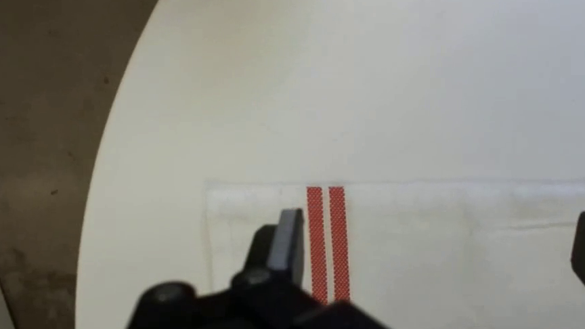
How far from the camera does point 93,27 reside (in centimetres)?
129.5

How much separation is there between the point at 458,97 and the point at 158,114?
0.20 m

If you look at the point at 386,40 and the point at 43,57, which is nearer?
the point at 386,40

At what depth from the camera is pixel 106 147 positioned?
369mm

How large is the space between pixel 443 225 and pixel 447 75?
0.09m

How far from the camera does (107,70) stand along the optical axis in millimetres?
1292

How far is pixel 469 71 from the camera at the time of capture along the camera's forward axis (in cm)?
28.0

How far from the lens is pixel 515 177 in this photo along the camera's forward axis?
0.896 ft

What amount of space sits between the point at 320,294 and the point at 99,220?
0.17 metres

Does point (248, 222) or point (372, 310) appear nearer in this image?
point (372, 310)

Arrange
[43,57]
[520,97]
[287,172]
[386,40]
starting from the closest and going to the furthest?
[520,97] < [386,40] < [287,172] < [43,57]

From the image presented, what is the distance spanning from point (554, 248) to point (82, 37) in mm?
1290

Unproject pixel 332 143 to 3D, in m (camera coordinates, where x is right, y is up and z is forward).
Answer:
(0.026, 0.013, 0.310)

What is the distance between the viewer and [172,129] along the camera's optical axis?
1.147ft

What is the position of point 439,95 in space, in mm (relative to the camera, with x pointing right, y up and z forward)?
(86, 41, 286)

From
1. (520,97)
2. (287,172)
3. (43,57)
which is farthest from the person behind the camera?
(43,57)

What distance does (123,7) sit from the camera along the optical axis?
126.1 centimetres

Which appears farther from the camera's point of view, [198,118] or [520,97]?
[198,118]

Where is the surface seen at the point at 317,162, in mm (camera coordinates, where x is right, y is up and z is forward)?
(16, 1, 314)

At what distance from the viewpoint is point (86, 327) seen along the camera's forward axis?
0.38 meters

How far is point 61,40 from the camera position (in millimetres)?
1330

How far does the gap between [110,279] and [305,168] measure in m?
0.17

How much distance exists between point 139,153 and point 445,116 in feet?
0.69
